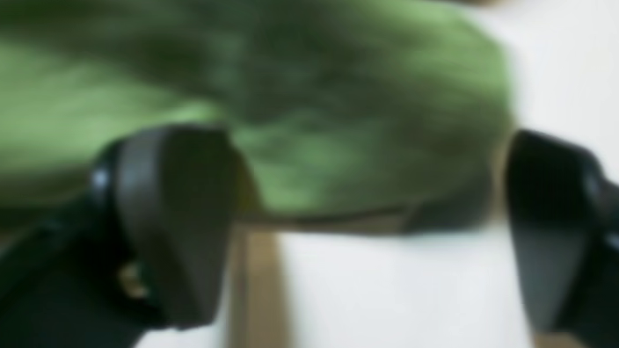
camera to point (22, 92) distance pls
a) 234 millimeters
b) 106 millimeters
b
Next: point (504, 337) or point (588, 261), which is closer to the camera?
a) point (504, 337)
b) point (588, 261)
b
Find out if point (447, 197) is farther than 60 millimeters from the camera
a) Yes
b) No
a
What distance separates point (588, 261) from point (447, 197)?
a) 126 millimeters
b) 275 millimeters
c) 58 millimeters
c
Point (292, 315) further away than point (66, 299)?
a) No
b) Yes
b
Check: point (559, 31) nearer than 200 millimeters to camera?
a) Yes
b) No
a
